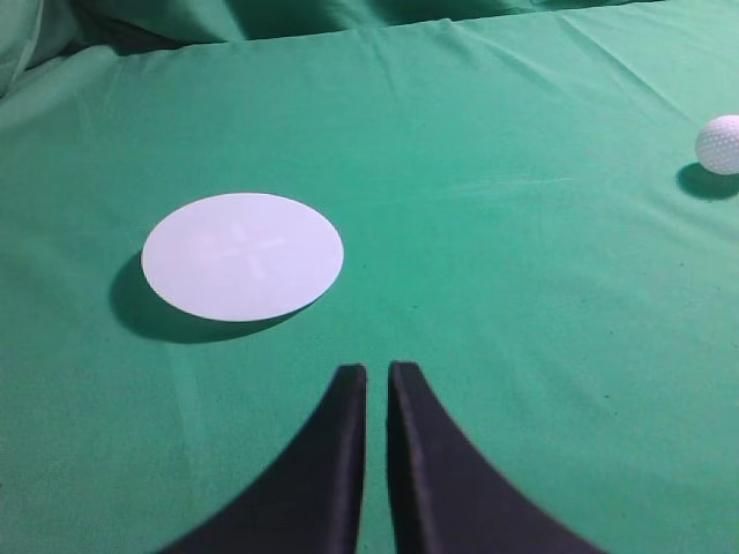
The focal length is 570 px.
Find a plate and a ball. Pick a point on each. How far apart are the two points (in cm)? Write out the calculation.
Plate: at (244, 255), depth: about 34.2 cm
Ball: at (718, 143), depth: about 37.7 cm
Gap across the image: about 31.3 cm
Depth gap = 37.7 - 34.2 = 3.5 cm
Total distance = sqrt(gap across the image^2 + depth gap^2) = sqrt(31.3^2 + 3.5^2) = 31.5 cm
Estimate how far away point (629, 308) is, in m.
0.30
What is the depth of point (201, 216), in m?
0.37
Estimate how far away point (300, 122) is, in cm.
49.0
